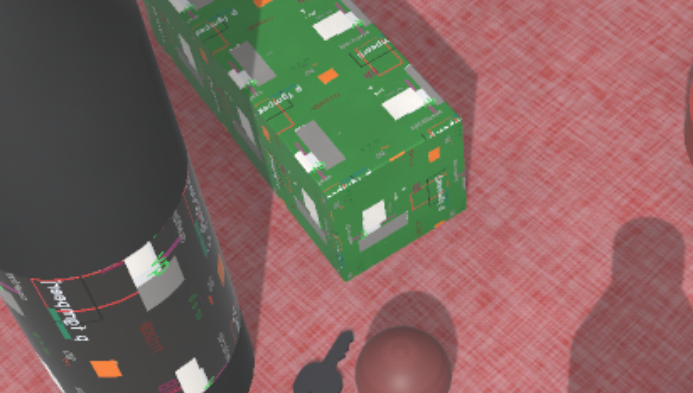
A string stretched from the surface at x=381, y=323 to the key at x=322, y=376 would measure 4.0 cm.
A string stretched from the surface at x=230, y=309 to the surface at x=339, y=86 would measure 11.9 cm.
A string stretched from the surface at x=96, y=63 to the surface at x=516, y=233 would measure 28.9 cm.
A string stretched from the surface at x=164, y=51 to the surface at x=188, y=194 would measure 25.9 cm.
The key at x=322, y=376 lies at roughly 61.1 cm from the camera.
The camera is separated from the surface at x=381, y=323 by 62.8 cm.
The estimated depth of the surface at x=188, y=194 from the camera is 49.6 cm.
Behind the surface at x=96, y=63, at a greater camera distance, sits the surface at x=164, y=51, by 32.4 cm.
